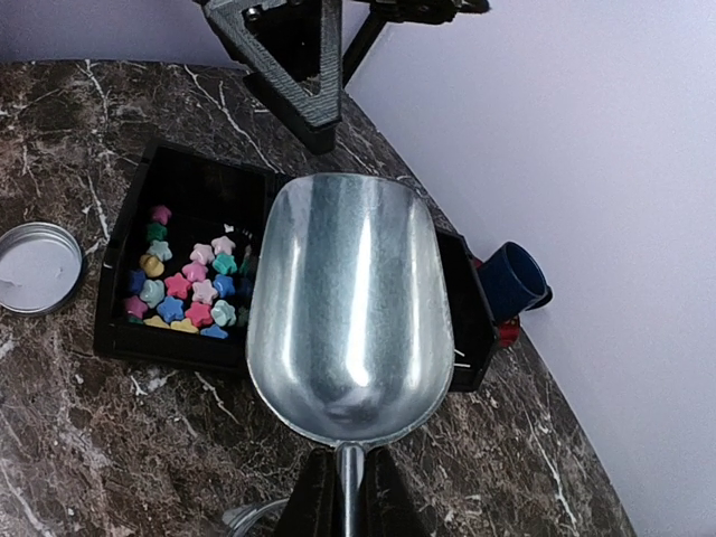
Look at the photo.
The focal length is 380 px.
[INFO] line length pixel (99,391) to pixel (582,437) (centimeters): 62.7
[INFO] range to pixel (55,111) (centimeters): 33.7
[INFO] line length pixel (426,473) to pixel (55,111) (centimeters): 56.9
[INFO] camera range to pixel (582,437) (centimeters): 48.1
